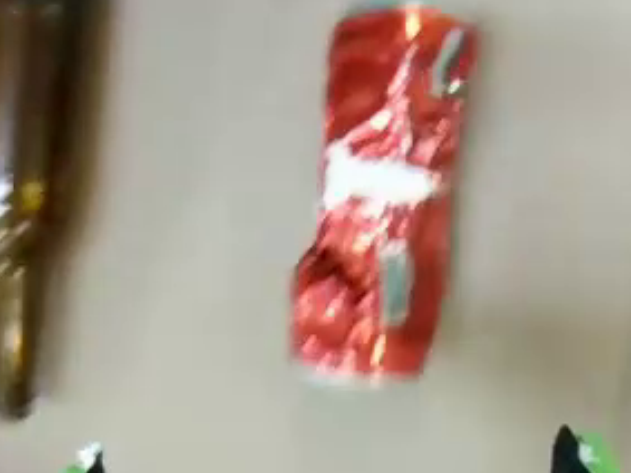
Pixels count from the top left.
Measured point to point, the table at pixel (x=168, y=286) and the crushed can at pixel (x=382, y=221) are 11.6 centimeters apart.
The z-distance from the camera to the crushed can at pixel (x=382, y=221) is 27.7 centimeters.
From the look of it, the spot at pixel (x=509, y=436) is 30.9 centimeters from the camera.
Looking through the camera, the spot at pixel (x=411, y=161) is about 27.4 centimeters away.
Between the spot at pixel (x=21, y=97) and the spot at pixel (x=462, y=273), the distance is 19.1 centimeters.
The distance from the camera to the table at pixel (x=168, y=286) comes out to 35.0 centimeters.
The 3D distance between the spot at pixel (x=183, y=34) and the spot at pixel (x=509, y=436) comes to 21.5 centimeters.
Between the spot at pixel (x=353, y=409) and the spot at pixel (x=545, y=210), the distance is 11.1 centimeters.
